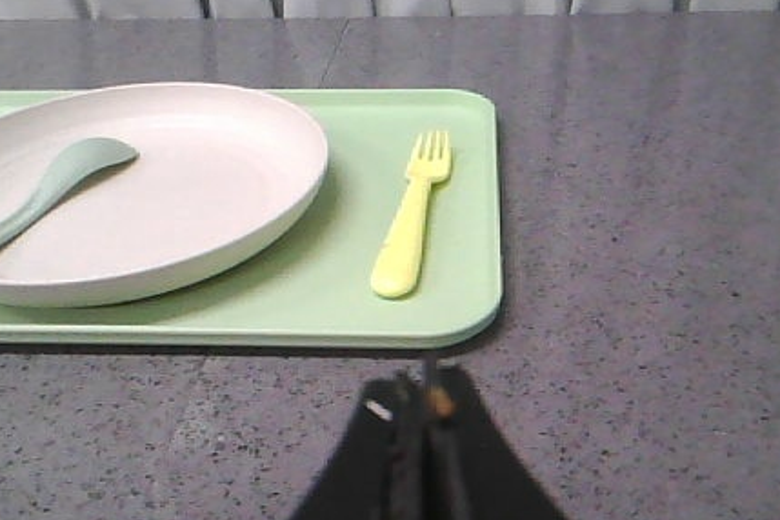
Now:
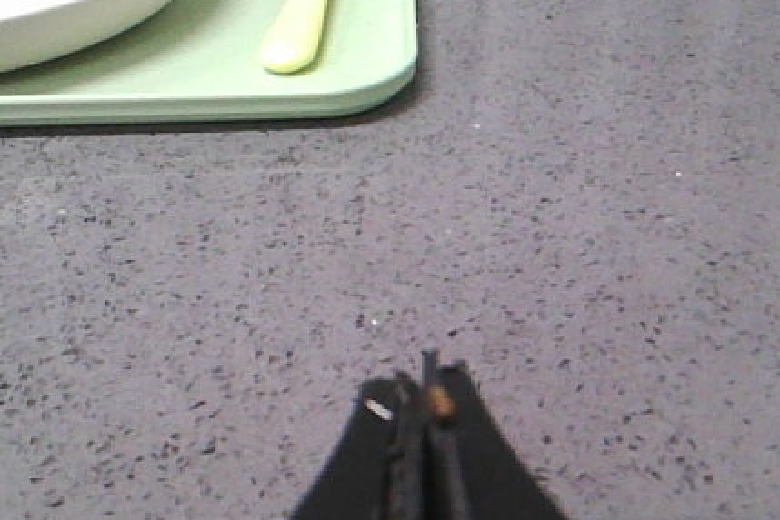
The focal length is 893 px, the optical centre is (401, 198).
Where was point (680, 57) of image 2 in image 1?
[726, 296]
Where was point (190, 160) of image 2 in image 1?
[317, 388]
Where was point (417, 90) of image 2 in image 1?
[500, 320]
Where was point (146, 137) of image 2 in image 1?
[281, 360]
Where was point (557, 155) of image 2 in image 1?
[616, 403]
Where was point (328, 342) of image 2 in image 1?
out of view
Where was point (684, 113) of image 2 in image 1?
[725, 363]
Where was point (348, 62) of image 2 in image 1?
[443, 288]
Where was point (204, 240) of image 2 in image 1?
hidden
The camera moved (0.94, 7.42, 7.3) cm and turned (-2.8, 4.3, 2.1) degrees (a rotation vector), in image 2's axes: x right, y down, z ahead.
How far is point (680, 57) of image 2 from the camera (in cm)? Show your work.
Same point in image 1: (726, 296)
Lens distortion: small
With the camera's turn undone = (726, 296) rotated by (2.8, -4.3, -2.1) degrees = (653, 240)
Disparity in y = 240 - 57 = 183 px
Pixels from centre = 240 - 198 = 42 px
Depth = (focal length · move down - pixels from centre · move ahead) / disparity = (893 · 7.42 - 42 · 7.3) / 183 = (6626.06 - 306.6) / 183 = 6319.46 / 183 = 34.5 cm
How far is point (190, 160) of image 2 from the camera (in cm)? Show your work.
Same point in image 1: (317, 388)
Lens distortion: small
With the camera's turn undone = (317, 388) rotated by (2.8, -4.3, -2.1) degrees = (256, 349)
Disparity in y = 349 - 160 = 189 px
Pixels from centre = 349 - 198 = 151 px
Depth = (focal length · move down - pixels from centre · move ahead) / disparity = (893 · 7.42 - 151 · 7.3) / 189 = (6626.06 - 1102.3) / 189 = 5523.76 / 189 = 29.2 cm
